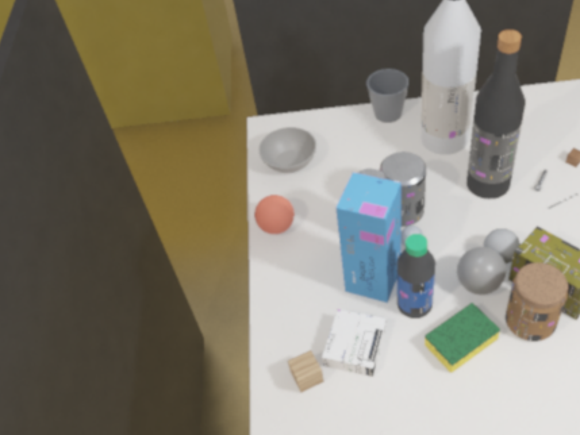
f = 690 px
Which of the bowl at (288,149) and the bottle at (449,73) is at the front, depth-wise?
the bottle
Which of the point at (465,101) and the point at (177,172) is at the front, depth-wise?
the point at (465,101)
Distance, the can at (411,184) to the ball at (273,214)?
22.7 cm
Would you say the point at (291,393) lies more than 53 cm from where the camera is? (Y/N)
Y
